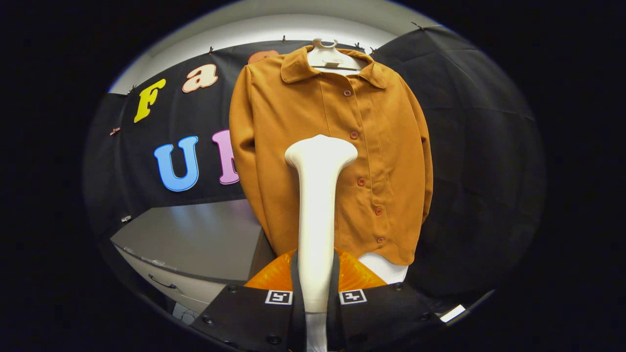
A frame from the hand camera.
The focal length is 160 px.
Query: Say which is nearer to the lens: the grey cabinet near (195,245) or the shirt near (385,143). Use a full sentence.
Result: Looking at the grey cabinet near (195,245) and the shirt near (385,143), what sits nearer the lens is the grey cabinet.
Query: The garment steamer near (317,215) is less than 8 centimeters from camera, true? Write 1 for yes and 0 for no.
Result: 0
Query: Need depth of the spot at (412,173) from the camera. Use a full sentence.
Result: The depth of the spot at (412,173) is 32.4 centimeters.
